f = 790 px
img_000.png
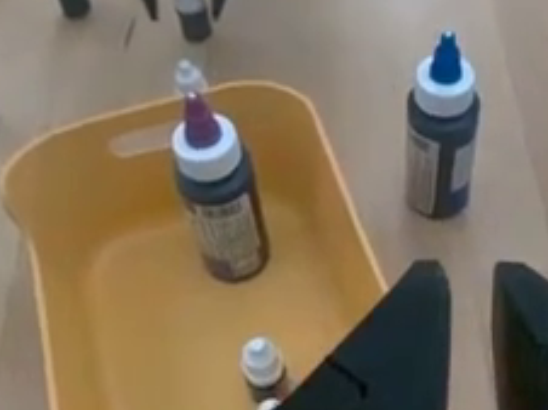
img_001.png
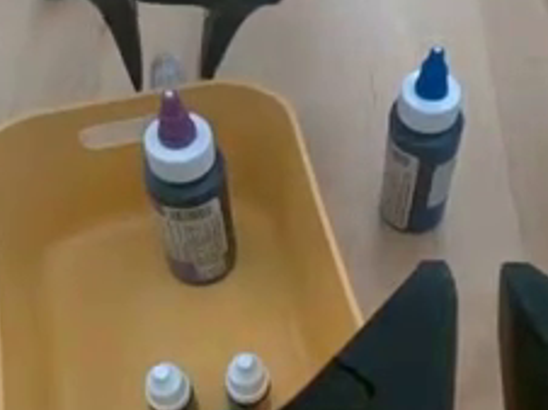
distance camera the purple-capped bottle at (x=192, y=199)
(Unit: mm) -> 334 millimeters
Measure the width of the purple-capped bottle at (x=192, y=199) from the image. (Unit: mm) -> 33 millimeters
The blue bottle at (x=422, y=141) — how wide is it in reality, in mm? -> 32 millimeters
